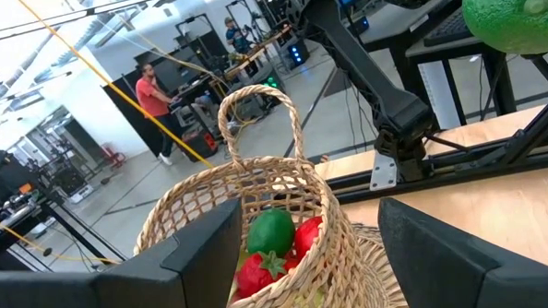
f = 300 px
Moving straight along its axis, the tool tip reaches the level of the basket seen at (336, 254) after 14.6 centimetres.
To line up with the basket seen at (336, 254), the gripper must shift right.
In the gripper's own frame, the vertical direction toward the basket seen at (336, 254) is down.
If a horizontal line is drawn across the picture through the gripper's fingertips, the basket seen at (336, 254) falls below it.
